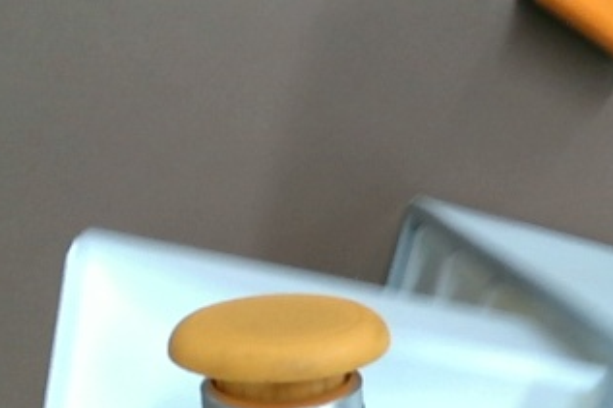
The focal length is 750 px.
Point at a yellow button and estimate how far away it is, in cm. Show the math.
Location: (267, 347)
Endpoints: (169, 349), (385, 349)
Size in the image = 385 - 169 = 216 px
True size ≈ 3.7 cm
Distance from the camera = focal length × true size / size in the image = 750 × 3.7 / 216 = 12.8 cm
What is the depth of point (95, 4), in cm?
42.4
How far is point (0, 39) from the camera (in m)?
0.42
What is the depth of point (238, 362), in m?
0.12
